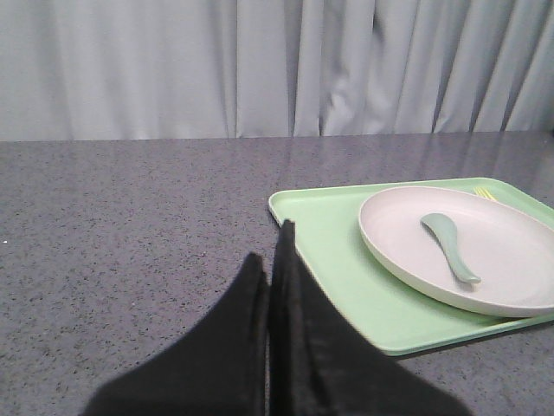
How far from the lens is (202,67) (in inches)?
26.55

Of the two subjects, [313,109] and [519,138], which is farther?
[519,138]

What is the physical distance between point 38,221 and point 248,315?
17.79 inches

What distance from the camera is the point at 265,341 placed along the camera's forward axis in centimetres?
8.9

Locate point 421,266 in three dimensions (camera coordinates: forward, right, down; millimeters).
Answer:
(427, 144, 78)

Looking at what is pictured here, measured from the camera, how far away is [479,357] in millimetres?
335

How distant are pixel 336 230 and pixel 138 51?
40.2 centimetres

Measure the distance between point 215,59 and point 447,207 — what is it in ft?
1.35

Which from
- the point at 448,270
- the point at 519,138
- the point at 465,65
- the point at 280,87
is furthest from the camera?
the point at 519,138

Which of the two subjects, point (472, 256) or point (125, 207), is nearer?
point (472, 256)

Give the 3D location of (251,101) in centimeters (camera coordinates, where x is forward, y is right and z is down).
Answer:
(72.2, -4.5, -14.8)

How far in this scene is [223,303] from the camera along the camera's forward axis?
3.38 inches

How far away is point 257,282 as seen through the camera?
98 mm

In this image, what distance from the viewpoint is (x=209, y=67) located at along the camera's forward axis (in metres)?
0.68

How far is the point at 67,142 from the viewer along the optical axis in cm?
65.8

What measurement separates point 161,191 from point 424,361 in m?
0.36

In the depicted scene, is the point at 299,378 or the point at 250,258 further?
the point at 250,258

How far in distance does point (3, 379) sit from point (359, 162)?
0.54 m

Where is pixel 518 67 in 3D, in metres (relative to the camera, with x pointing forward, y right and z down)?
(0.869, 0.489, -0.246)

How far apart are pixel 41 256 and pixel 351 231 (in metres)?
0.32

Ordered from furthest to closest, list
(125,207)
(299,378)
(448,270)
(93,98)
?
1. (93,98)
2. (125,207)
3. (448,270)
4. (299,378)

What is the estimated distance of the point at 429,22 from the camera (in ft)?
2.50

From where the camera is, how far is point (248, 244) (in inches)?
17.58
